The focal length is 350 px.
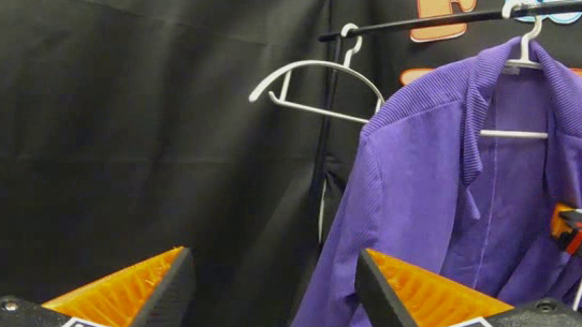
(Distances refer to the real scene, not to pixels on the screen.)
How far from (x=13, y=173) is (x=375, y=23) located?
1.11m

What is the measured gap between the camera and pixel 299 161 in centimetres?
108.5

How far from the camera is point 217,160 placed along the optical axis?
0.88 m

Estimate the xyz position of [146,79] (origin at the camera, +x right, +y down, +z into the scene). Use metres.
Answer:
(-0.329, -0.203, 0.707)

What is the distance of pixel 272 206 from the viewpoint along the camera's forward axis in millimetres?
1034

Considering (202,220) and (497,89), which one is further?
(202,220)

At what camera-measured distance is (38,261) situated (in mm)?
582

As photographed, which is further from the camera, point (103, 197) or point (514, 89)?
point (103, 197)

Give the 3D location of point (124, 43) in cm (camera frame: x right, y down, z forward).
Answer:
(-37.2, -28.4, 64.8)

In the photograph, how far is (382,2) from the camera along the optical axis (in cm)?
97.0

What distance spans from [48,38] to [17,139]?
0.24 m

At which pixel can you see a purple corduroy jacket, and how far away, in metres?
(455, 204), 0.362 metres

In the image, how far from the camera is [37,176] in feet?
1.87

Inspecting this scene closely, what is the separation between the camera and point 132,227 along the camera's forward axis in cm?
74.3

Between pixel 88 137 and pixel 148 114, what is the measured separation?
0.16m

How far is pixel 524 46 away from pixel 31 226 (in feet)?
3.06

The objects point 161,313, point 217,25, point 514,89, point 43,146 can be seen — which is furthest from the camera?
point 217,25

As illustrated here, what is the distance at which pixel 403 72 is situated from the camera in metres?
0.96

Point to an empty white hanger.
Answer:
[309,86]
